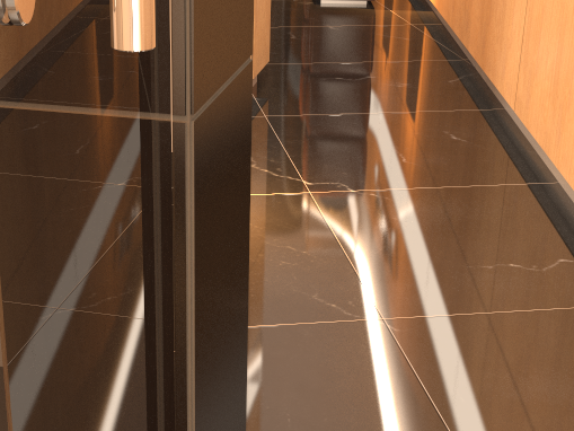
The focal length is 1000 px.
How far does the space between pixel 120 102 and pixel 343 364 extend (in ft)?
5.84

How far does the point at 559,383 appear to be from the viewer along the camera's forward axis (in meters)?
2.57

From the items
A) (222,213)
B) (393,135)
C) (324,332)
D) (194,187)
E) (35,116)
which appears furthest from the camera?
(393,135)

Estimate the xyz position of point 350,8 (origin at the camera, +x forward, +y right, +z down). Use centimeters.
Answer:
(722, 45, -149)

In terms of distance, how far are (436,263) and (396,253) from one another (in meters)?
0.14

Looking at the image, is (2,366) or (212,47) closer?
(2,366)

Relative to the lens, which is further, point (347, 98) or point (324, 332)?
point (347, 98)

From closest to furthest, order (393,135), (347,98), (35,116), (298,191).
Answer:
1. (35,116)
2. (298,191)
3. (393,135)
4. (347,98)

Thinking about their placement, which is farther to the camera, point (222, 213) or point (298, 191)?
point (298, 191)

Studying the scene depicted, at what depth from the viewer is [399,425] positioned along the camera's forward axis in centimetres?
236

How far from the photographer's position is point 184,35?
1.35 metres

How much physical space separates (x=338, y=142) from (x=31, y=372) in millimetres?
3762

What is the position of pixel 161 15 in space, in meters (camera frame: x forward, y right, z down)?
(1.23, -0.16, -0.25)

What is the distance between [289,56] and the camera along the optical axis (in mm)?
5780

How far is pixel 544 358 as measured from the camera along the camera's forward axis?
268cm

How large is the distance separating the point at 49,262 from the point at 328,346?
2.09 meters

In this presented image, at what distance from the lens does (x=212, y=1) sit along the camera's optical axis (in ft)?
4.73

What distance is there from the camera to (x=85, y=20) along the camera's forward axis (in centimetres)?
74

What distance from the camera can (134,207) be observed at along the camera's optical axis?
3.42ft

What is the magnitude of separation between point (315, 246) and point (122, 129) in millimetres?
2379

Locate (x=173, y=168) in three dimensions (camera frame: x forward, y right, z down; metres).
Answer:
(1.43, -0.16, -0.07)

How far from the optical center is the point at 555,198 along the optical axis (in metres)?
3.78

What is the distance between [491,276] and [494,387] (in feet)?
2.14
